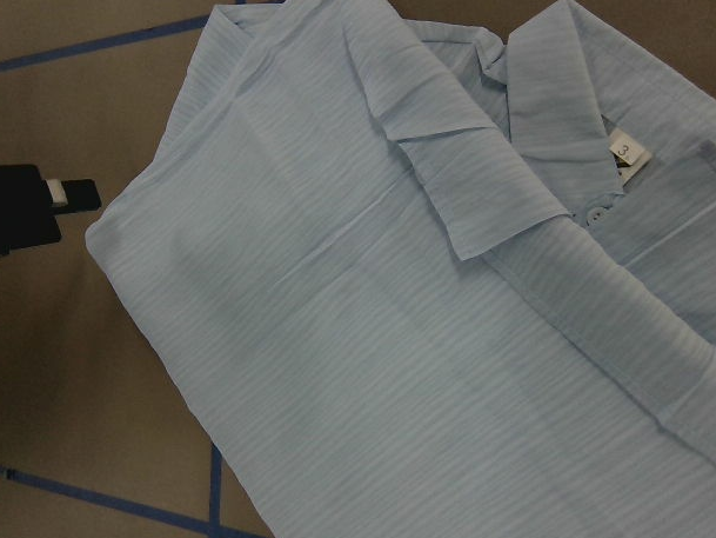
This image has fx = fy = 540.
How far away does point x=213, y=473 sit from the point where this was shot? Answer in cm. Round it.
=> 41 cm
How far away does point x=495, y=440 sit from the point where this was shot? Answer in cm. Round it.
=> 32 cm
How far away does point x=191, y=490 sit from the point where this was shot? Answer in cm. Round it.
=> 41 cm
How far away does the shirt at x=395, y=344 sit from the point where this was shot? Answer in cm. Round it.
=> 35 cm
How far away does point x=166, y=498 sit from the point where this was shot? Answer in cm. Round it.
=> 42 cm
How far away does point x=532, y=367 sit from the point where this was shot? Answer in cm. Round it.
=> 32 cm
